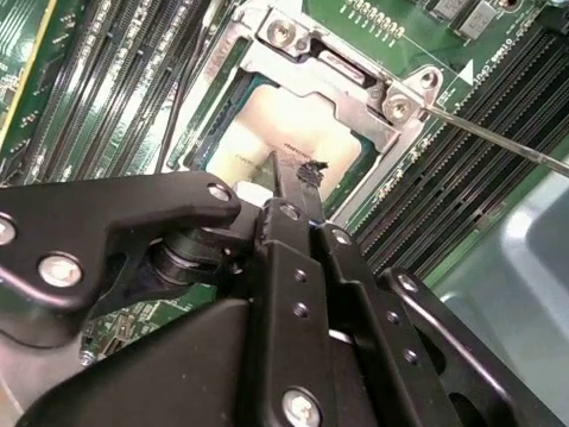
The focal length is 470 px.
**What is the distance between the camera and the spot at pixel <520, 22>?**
About 15.2 centimetres.

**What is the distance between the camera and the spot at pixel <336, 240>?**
About 12.6 centimetres.

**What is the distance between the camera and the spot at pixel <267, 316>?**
About 7.8 centimetres.

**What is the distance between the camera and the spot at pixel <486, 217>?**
About 18.8 centimetres.

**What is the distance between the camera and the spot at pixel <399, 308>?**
About 10.2 centimetres.

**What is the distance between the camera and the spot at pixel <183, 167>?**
About 16.3 centimetres.

